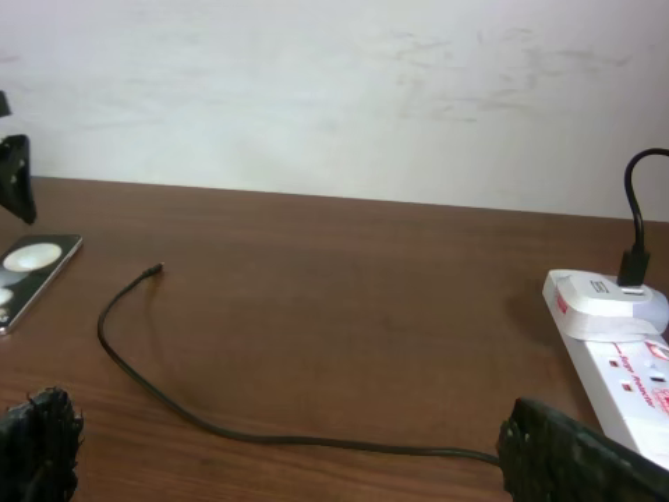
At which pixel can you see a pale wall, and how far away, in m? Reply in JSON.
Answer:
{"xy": [340, 84], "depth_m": 0.566}

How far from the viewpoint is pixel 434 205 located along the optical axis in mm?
622

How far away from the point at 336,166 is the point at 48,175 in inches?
17.96

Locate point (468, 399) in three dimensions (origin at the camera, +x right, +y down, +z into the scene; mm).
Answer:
(94, 105, 327)

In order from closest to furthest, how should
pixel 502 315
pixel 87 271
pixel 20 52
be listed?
pixel 502 315
pixel 87 271
pixel 20 52

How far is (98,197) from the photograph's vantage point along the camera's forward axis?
61.4cm

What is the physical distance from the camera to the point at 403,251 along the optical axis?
1.678ft

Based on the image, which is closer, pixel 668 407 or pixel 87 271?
pixel 668 407

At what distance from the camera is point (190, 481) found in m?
0.258

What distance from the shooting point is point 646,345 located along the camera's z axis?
34.5 centimetres

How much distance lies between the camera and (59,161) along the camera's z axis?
2.161 feet

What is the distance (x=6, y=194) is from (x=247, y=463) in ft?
0.956

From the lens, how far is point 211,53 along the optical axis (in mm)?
563

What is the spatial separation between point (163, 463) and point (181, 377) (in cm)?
7.2

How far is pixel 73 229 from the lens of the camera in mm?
528

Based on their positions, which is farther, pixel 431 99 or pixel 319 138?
pixel 319 138

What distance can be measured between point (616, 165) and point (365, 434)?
19.02 inches

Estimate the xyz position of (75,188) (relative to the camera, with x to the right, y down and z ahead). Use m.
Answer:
(-0.383, -0.092, 0.636)

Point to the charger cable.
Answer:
[201, 421]

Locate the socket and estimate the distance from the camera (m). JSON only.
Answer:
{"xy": [633, 350], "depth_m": 0.338}
